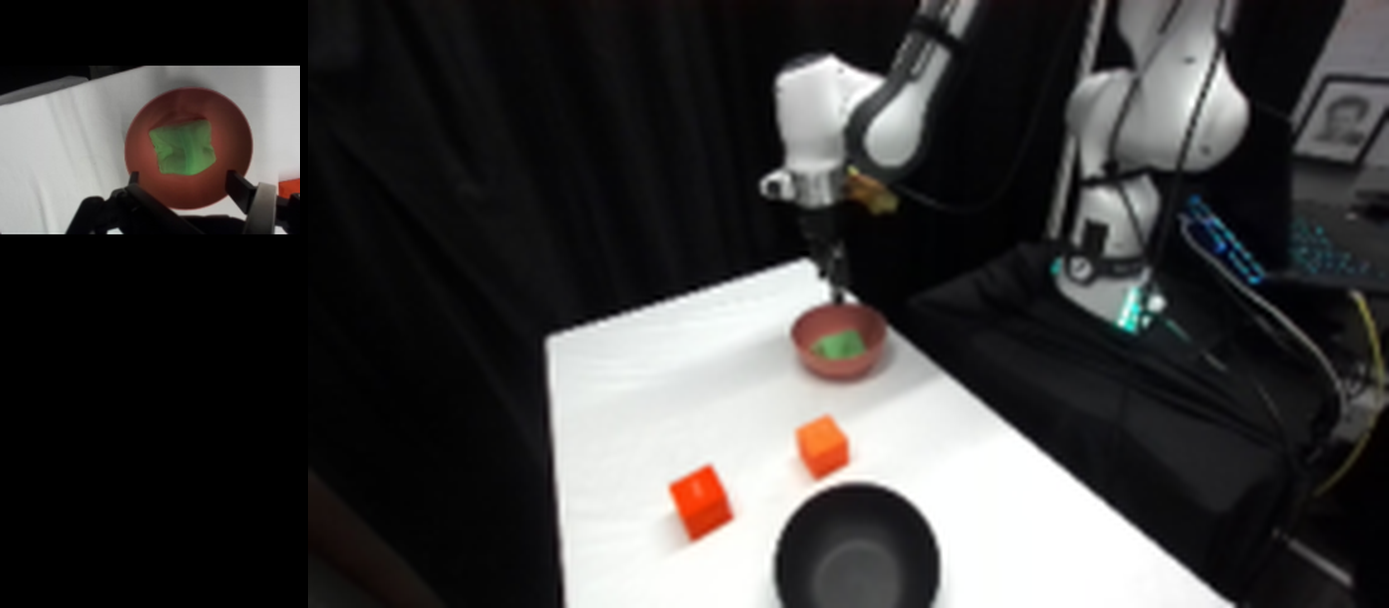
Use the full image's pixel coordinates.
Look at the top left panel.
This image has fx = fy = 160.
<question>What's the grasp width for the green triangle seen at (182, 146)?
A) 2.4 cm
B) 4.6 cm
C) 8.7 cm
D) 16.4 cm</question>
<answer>C</answer>
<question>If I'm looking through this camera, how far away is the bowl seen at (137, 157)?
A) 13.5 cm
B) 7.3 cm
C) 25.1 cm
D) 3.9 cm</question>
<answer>C</answer>
